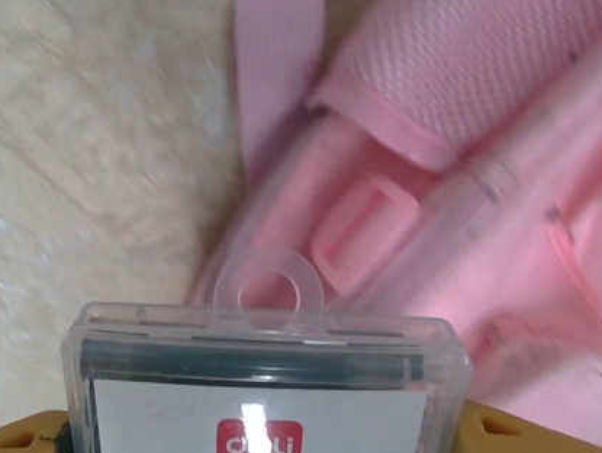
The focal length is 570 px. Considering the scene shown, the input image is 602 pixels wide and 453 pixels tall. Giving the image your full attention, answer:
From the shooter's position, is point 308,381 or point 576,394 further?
point 576,394

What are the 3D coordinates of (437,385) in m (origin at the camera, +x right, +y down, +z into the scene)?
(0.018, 0.021, 0.079)

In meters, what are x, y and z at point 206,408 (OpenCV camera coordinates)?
(-0.013, 0.024, 0.074)

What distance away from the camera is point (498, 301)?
18.0 centimetres

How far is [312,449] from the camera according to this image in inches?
3.08

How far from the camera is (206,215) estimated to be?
0.195 meters

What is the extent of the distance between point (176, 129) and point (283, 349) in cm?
11.5

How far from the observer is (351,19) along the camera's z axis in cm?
17.9

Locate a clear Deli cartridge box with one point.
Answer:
(264, 420)

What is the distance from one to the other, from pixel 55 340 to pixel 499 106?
16.0 centimetres

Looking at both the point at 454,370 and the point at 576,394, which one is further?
the point at 576,394

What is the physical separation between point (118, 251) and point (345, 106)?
0.288 feet

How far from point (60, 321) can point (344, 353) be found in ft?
0.467

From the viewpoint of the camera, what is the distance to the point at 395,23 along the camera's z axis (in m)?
0.157

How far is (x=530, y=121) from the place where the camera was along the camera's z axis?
161 millimetres

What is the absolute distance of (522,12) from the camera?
15.7 centimetres

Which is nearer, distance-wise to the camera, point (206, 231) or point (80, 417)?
point (80, 417)

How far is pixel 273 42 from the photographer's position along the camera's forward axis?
168 millimetres
